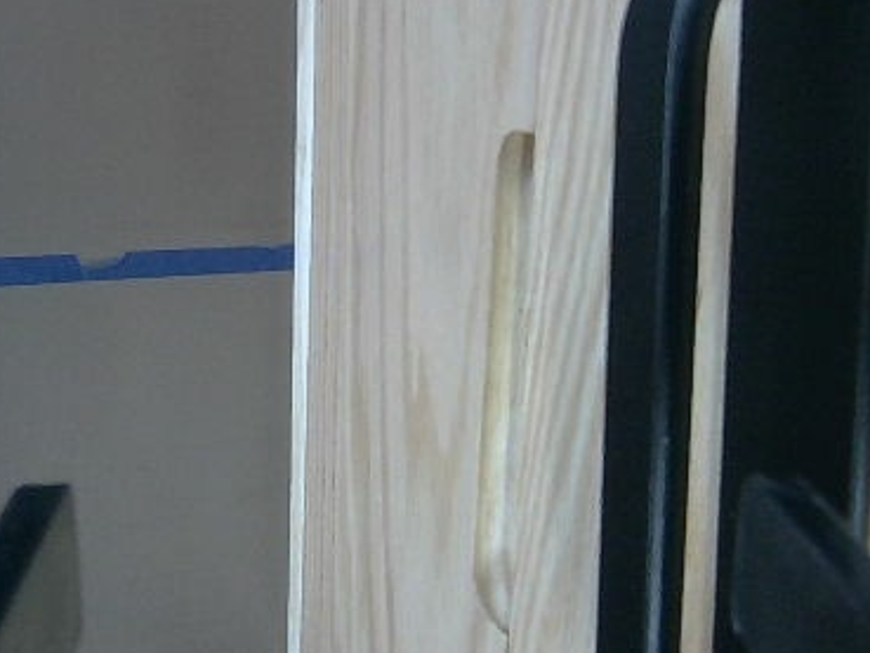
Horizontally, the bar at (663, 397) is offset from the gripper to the right.
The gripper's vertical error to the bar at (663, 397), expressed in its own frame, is 0.7 in up.
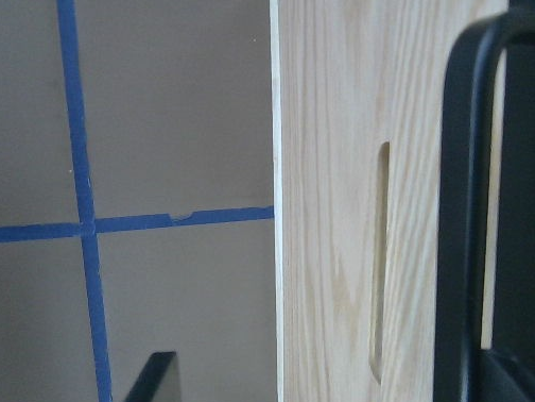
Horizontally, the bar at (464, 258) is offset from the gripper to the right.
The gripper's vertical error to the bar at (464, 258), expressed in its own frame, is 1.6 in up.
